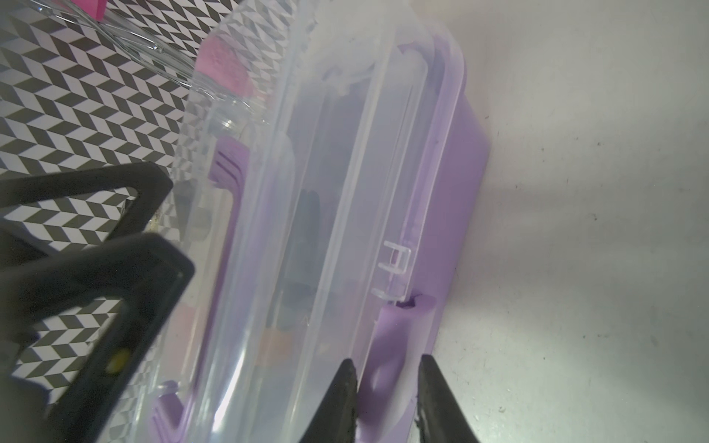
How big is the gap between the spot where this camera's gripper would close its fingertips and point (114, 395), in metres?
0.075

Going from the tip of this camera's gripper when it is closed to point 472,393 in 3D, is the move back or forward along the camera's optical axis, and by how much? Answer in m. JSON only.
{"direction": "forward", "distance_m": 0.046}

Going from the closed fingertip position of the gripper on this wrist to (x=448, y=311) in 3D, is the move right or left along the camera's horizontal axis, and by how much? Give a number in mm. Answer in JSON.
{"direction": "right", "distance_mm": 50}

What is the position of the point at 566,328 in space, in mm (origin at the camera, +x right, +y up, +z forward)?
(100, -47, 121)

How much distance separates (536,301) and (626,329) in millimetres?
33

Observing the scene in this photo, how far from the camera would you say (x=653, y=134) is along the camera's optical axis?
11.4 centimetres

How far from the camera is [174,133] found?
22.84 inches

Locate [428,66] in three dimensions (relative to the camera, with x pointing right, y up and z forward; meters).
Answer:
(0.025, 0.053, 0.089)

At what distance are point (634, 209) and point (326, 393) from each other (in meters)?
0.152

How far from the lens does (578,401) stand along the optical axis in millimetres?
114

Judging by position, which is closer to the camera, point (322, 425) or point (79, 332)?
point (322, 425)

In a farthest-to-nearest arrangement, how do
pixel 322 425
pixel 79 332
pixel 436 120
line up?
pixel 79 332 > pixel 436 120 > pixel 322 425

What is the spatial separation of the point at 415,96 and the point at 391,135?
0.016 m

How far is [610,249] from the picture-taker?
4.59 inches

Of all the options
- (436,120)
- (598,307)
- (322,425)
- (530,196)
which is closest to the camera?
(322,425)

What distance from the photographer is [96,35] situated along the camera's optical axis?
0.458 metres

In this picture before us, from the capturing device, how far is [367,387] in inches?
3.58

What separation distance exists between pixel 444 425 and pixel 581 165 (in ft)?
0.453

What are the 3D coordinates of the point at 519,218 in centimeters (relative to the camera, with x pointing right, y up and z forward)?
(9.0, 0.3, 14.1)

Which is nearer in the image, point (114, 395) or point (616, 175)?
point (114, 395)

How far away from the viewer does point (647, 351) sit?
104 millimetres

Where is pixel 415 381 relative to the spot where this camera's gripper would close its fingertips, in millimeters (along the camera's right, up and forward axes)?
(17, -6, 3)

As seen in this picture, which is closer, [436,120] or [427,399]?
[427,399]

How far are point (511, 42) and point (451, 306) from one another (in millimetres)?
164

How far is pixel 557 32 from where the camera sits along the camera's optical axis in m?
0.147

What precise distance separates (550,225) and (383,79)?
0.379 feet

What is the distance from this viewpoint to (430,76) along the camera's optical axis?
0.090 meters
